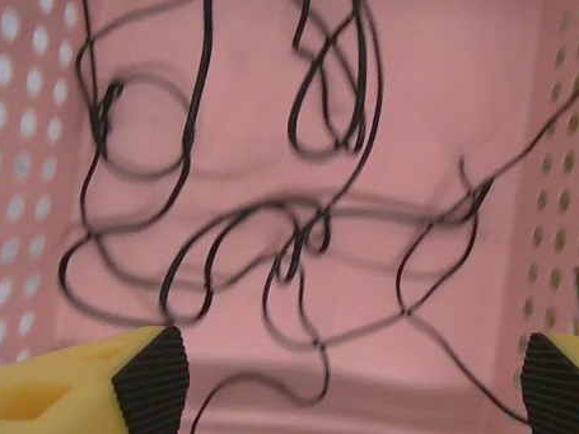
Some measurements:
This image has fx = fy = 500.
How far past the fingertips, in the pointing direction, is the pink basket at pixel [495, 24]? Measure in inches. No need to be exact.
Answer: That'd be 6in.
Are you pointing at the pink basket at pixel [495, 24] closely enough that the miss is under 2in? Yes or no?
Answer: No.
